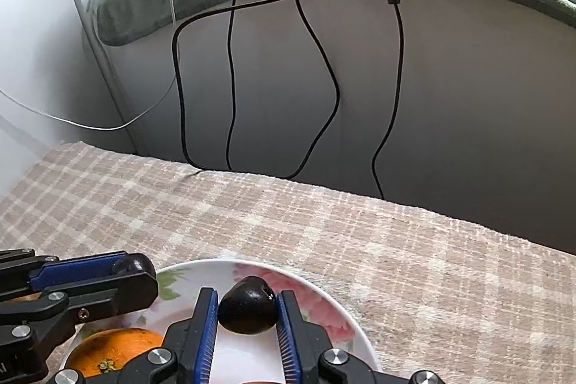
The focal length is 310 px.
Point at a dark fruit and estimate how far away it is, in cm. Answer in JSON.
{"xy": [247, 307], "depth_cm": 10.8}
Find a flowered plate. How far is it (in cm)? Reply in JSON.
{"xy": [242, 359], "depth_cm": 16.0}
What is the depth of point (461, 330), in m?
0.143
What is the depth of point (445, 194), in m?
0.317
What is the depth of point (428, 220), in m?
0.205
